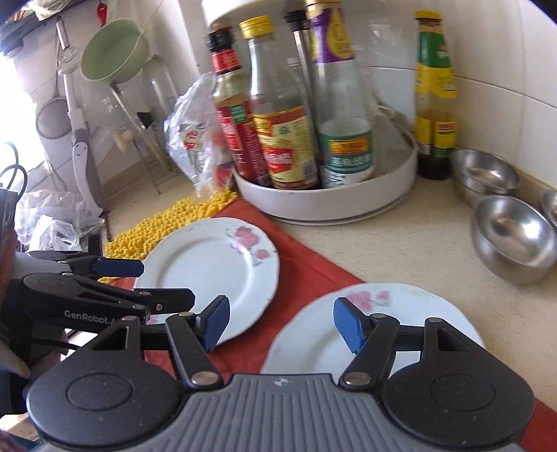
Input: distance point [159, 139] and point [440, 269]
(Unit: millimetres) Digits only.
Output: 547
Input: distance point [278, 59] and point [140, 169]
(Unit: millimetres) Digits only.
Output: 585
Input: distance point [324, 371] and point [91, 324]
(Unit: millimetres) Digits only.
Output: 167
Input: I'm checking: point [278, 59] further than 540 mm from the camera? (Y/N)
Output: N
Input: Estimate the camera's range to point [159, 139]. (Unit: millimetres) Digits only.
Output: 480
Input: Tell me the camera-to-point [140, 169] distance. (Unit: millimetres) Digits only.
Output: 653
